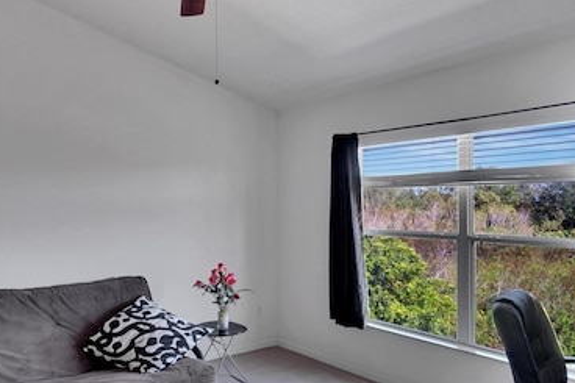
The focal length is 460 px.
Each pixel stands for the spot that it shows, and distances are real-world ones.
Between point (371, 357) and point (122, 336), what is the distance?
6.40 ft

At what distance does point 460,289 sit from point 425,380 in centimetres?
69

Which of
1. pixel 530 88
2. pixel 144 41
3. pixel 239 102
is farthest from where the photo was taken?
pixel 239 102

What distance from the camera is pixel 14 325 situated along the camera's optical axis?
2.57m

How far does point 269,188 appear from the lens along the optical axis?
4512 millimetres

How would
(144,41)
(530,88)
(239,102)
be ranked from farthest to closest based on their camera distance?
(239,102) > (144,41) > (530,88)

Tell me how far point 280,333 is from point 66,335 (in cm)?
223

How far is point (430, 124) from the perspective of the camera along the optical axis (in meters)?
3.35

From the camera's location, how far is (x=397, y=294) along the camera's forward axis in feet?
11.9

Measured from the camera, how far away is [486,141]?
10.3 ft

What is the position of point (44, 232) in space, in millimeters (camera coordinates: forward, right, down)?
(3099, -1732, 289)

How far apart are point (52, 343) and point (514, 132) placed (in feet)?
10.2

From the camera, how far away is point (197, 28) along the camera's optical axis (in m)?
3.24

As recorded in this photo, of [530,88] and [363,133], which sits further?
[363,133]

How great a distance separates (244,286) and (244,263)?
8.6 inches

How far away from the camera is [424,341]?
3.30 metres

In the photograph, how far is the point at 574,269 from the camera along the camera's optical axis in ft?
9.03

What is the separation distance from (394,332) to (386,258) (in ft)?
1.88

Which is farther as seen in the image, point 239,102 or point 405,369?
point 239,102

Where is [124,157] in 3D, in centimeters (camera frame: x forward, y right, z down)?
(355, -129, -27)

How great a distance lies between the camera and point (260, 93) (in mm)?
4182

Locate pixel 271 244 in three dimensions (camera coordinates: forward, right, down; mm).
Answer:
(4471, -174, 528)

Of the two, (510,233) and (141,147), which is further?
(141,147)
